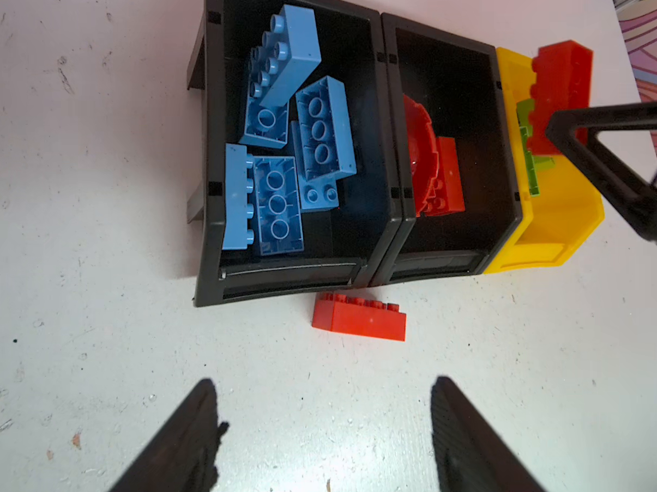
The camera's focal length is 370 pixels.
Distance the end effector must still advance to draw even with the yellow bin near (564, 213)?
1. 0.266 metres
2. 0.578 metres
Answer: 1.
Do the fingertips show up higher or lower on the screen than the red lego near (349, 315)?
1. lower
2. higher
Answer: 1.
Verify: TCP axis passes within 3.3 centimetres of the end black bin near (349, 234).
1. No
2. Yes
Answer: 1.
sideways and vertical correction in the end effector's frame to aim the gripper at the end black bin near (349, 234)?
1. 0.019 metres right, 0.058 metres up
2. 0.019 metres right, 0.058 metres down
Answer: 2.
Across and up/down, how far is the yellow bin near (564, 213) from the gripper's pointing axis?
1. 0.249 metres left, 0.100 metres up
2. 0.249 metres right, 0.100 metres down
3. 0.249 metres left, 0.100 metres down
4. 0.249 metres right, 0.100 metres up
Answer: 2.
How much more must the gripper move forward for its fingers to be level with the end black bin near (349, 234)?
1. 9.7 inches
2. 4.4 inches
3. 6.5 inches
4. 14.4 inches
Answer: 3.
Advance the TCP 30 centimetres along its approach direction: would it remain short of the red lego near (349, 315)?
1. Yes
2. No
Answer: 2.
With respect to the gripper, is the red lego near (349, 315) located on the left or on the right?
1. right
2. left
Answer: 1.
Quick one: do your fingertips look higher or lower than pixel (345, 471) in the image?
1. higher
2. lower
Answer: 1.
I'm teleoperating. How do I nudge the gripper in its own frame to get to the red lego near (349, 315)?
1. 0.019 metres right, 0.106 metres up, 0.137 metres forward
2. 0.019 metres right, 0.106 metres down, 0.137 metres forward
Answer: 2.
